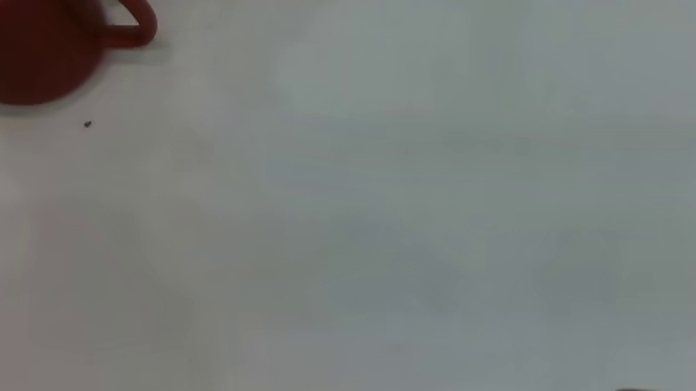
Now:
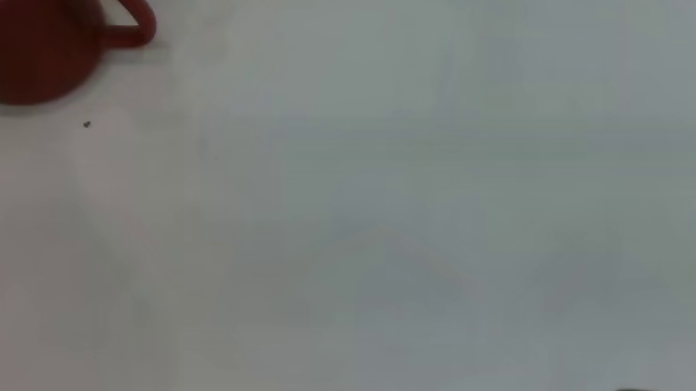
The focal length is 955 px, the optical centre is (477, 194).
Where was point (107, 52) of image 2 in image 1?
[108, 52]
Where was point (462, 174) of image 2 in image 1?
[462, 174]
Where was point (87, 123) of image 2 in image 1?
[87, 123]
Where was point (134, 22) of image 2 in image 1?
[135, 22]
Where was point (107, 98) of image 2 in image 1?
[108, 98]
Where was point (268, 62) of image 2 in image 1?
[268, 62]
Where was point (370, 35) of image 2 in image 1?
[371, 35]
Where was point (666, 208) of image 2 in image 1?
[666, 209]
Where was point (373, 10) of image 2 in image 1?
[374, 10]
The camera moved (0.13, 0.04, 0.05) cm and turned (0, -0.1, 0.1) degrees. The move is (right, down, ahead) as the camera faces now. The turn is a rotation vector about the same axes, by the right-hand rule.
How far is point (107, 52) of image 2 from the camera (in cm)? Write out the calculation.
Same point in image 1: (108, 52)
Lens distortion: small
Without the rotation = (108, 52) rotated by (0, 0.1, -0.1) degrees = (110, 53)
Shift in x = 110 - 107 = 3 px, too small to triangulate
Depth ≈ 59.8 cm
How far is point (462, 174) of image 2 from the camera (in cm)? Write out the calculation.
Same point in image 1: (462, 174)
Lens distortion: small
Without the rotation = (462, 174) rotated by (0, 0.1, -0.1) degrees = (464, 174)
Shift in x = 464 - 462 = 2 px, too small to triangulate
Depth ≈ 55.8 cm
